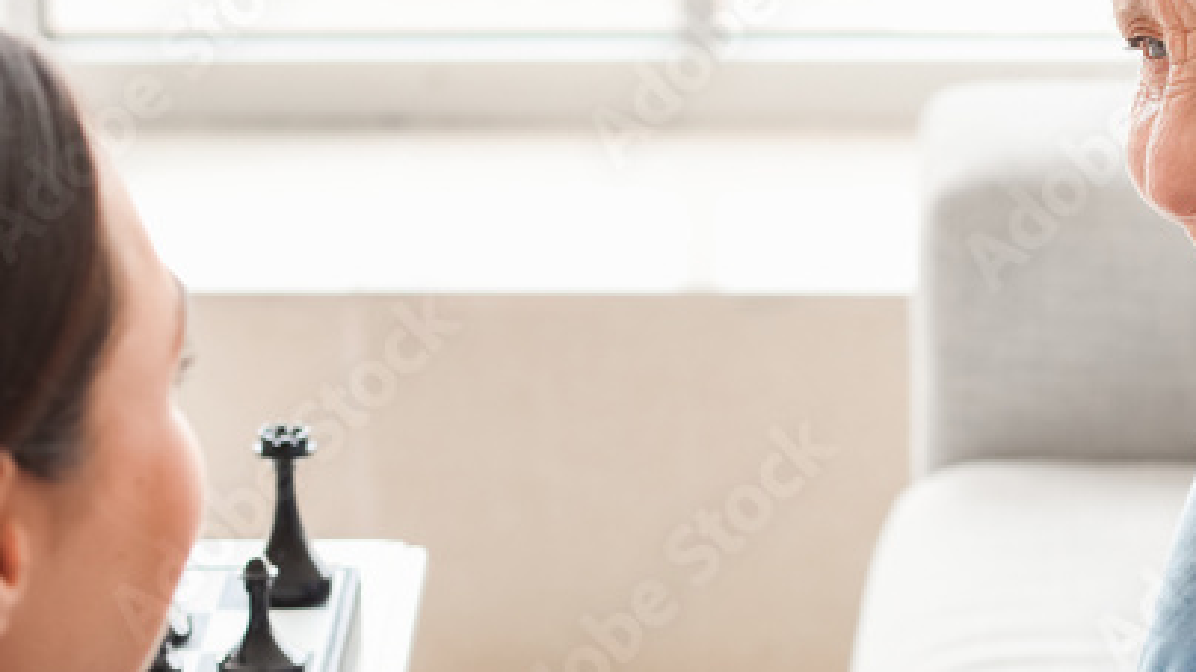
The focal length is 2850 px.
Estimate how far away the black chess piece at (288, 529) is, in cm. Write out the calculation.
Edges: (280, 423), (302, 607)
Physical size ≈ 13.6 cm
Size in the image = √((302 − 280)² + (607 − 423)²) = 185 px
Distance = focal length × physical size ÷ size in the image = 2850 × 13.6 ÷ 185 = 209.5 cm
